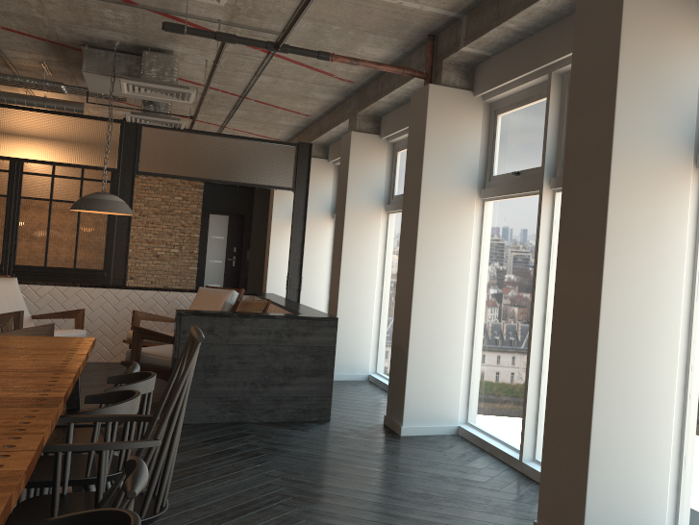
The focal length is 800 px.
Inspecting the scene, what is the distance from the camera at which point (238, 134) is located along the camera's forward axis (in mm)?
13170

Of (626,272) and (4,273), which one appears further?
(4,273)

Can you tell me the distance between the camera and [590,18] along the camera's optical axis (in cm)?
368

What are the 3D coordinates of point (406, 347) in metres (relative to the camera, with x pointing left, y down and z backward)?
(-0.44, 0.65, -6.18)

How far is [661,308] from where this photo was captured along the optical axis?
3.47 metres

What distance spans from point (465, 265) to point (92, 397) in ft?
11.0

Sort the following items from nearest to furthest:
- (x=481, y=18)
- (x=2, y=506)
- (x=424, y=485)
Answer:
(x=2, y=506)
(x=424, y=485)
(x=481, y=18)

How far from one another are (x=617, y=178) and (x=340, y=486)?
2439 mm

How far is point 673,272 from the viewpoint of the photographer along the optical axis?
11.4 feet

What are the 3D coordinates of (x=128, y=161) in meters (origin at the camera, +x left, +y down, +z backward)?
(2.48, -1.19, -10.36)

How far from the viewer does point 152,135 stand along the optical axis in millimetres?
10415

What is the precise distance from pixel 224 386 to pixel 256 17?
282 centimetres

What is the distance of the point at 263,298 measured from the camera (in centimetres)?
913

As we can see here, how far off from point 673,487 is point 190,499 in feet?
8.10

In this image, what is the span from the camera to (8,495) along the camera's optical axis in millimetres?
1764

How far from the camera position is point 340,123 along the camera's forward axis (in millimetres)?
9693

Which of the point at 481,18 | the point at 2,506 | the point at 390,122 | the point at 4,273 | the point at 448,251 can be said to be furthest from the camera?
the point at 4,273

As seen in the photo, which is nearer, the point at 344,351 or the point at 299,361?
the point at 299,361

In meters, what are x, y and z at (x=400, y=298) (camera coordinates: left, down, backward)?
(-0.41, 0.28, -6.43)

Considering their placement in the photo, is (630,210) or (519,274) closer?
(630,210)

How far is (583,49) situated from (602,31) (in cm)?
18

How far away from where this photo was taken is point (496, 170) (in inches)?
242

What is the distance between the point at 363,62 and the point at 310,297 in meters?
5.85
